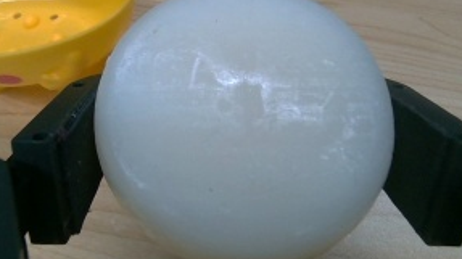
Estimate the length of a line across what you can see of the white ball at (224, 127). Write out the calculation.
Real size ≈ 5.9 cm
Opposite edges: (95, 127), (391, 127)
Size in pixels = 391 - 95 = 296 px
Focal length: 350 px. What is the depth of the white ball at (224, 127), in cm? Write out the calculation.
Distance from the camera = focal length * real size / size in pixels = 350 * 5.9 / 296 = 7.0 cm
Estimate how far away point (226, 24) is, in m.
0.071
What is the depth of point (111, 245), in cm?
13.9
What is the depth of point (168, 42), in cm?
7.1
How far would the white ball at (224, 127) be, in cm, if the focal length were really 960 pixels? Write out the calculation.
Distance from the camera = focal length * real size / size in pixels = 960 * 5.9 / 296 = 19.1 cm
